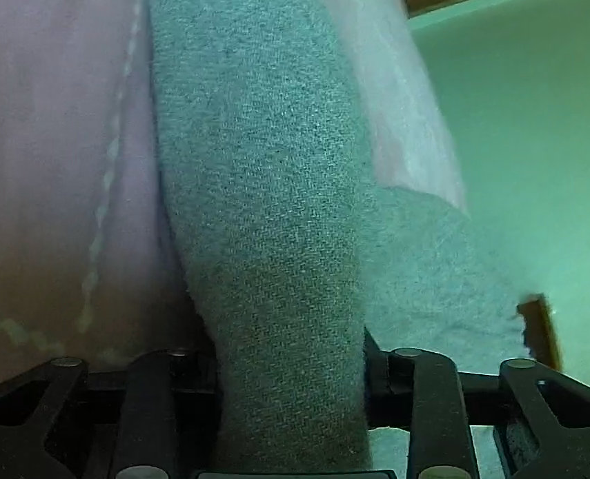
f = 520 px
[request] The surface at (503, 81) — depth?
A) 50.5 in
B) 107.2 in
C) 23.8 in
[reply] B
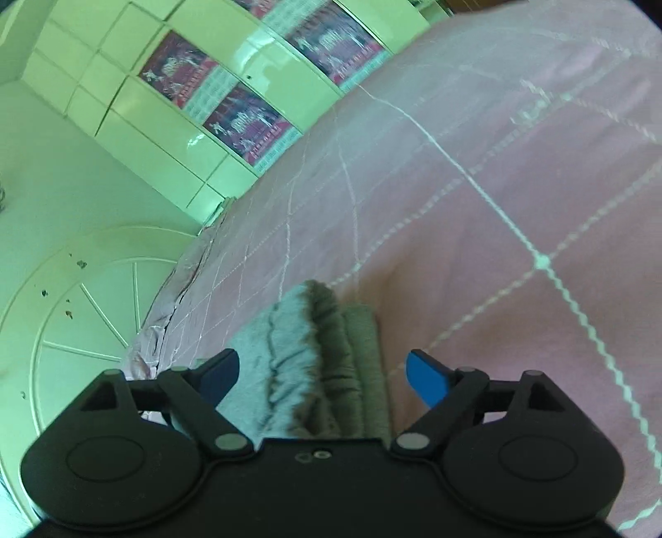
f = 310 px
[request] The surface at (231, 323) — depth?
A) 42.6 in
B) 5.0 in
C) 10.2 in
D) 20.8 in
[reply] D
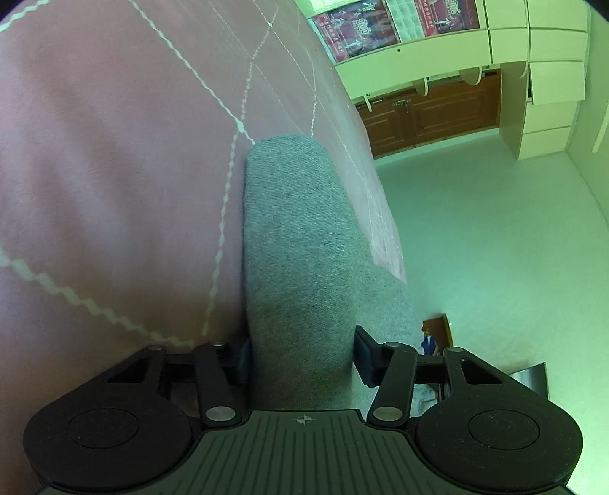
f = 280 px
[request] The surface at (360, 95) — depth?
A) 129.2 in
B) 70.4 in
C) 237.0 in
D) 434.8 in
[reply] B
